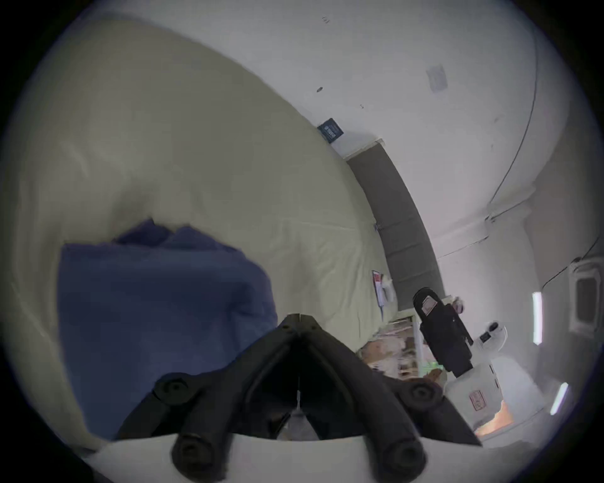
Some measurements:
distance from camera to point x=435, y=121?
Estimated at 37.9 inches.
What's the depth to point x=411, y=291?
The depth is 32.1 inches.
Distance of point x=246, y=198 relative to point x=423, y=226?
Somewhere around 38.1 inches.
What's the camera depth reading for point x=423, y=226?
Roughly 33.8 inches.
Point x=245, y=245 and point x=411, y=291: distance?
It's about 35.9 inches.
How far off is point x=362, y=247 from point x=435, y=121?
roughly 53.0 inches
